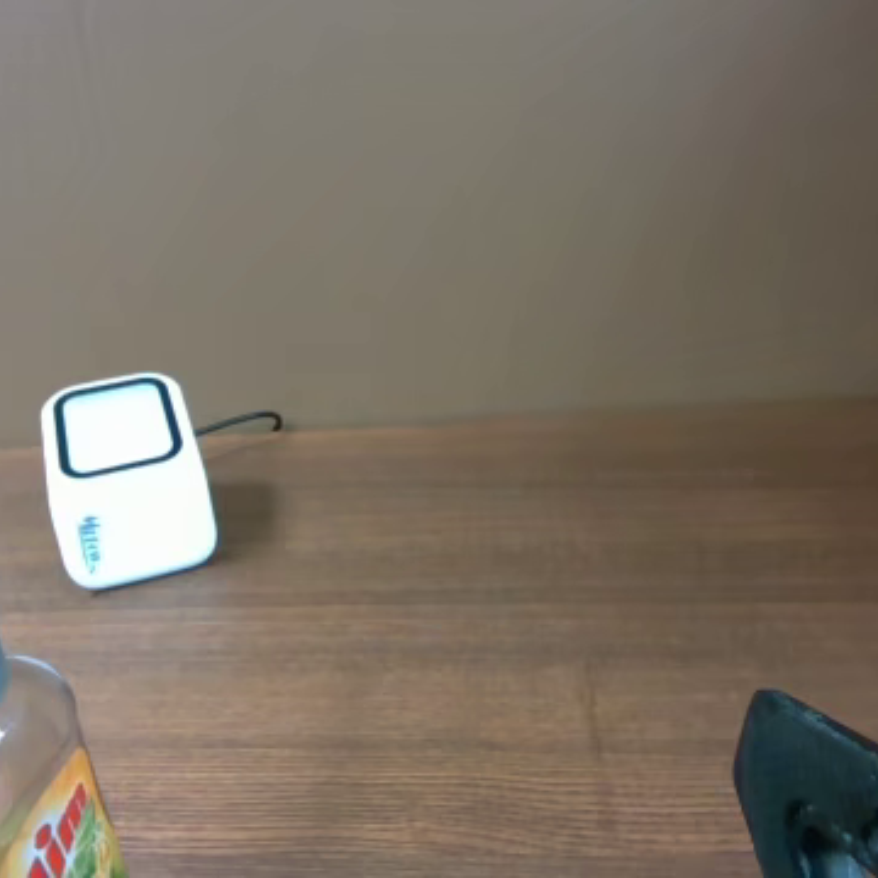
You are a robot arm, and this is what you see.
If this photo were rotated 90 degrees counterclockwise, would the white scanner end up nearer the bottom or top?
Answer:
bottom
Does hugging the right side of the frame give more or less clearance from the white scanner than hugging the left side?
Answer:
more
